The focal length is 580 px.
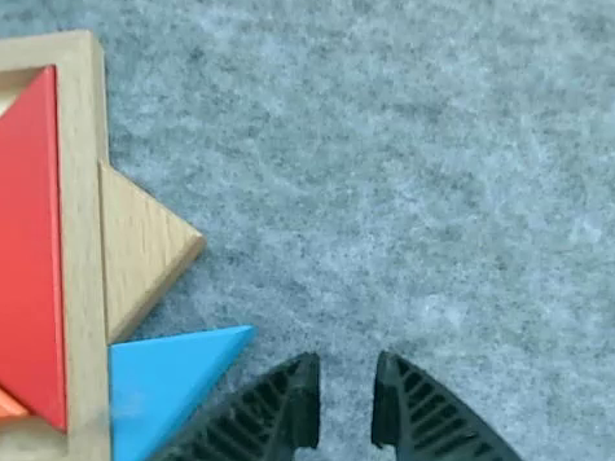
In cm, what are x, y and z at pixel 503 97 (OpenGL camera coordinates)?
(5.5, 3.7, -16.1)

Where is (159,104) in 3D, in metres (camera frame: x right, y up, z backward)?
(-0.041, 0.035, -0.169)

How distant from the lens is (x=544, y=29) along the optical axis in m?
0.167

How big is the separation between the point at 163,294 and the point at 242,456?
0.222 ft

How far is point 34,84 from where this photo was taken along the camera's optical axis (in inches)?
6.25

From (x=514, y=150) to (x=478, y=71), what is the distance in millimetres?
26

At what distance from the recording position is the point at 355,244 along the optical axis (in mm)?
152

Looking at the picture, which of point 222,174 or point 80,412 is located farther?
point 222,174

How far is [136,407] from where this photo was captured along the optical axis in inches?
5.34

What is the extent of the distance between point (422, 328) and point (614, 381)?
0.048m

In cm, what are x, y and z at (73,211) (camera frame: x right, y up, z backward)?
(-5.7, 0.4, -14.9)

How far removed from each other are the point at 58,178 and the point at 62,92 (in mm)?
23

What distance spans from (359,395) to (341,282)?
0.094 ft

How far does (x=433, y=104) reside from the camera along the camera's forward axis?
0.533ft

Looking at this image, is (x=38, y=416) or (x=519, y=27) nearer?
(x=38, y=416)

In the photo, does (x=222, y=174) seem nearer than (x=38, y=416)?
No

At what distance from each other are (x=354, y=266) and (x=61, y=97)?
87mm

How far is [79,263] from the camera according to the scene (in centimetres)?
14.5

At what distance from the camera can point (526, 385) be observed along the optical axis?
0.453 ft

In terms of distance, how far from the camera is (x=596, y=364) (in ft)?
0.453

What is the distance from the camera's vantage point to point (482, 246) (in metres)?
0.149
